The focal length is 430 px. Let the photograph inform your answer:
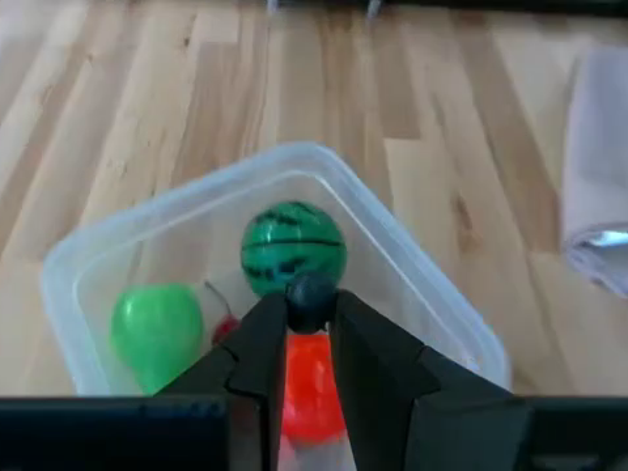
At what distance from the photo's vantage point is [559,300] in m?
0.294

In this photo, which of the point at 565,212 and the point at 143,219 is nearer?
the point at 143,219

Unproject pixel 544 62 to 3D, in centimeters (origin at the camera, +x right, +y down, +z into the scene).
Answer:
(22.7, -17.2, 44.0)

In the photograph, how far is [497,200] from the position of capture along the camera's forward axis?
13.16 inches

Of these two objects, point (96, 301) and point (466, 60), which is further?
point (466, 60)

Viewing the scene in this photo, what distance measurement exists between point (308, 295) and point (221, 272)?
0.594ft

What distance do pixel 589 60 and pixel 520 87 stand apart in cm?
7.8

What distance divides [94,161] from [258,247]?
174 millimetres

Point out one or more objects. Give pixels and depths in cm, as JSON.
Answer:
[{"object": "small dark berry", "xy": [309, 297], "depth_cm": 10.2}, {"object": "plain green fruit", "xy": [157, 331], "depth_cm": 20.0}, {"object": "striped green melon ball", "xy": [293, 246], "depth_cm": 21.7}]

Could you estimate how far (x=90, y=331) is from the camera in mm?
241

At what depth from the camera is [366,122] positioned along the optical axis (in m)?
0.364

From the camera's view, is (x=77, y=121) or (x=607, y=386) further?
(x=77, y=121)

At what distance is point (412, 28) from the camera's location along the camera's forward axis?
448 mm

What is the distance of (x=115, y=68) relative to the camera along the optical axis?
366 millimetres

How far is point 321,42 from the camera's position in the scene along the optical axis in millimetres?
418

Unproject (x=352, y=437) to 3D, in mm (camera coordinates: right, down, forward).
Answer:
(8, 41, 85)

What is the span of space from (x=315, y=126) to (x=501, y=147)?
0.156 m

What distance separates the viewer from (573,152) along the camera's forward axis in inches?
14.11
